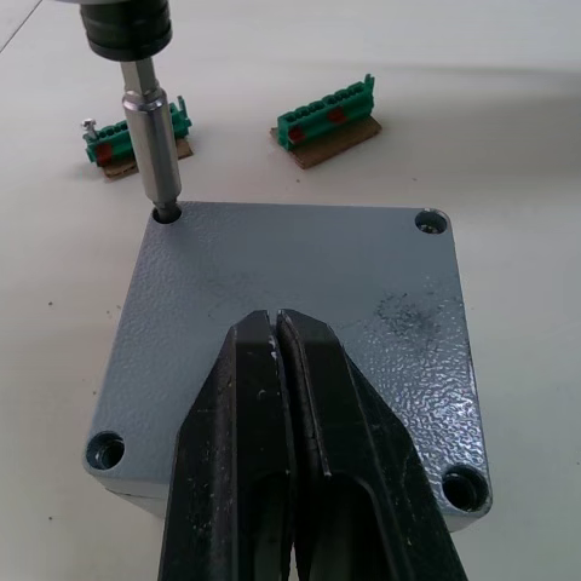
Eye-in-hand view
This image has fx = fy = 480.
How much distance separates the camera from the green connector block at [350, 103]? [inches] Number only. 8.3
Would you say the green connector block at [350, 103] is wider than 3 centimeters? No
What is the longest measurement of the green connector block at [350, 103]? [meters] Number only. 0.047
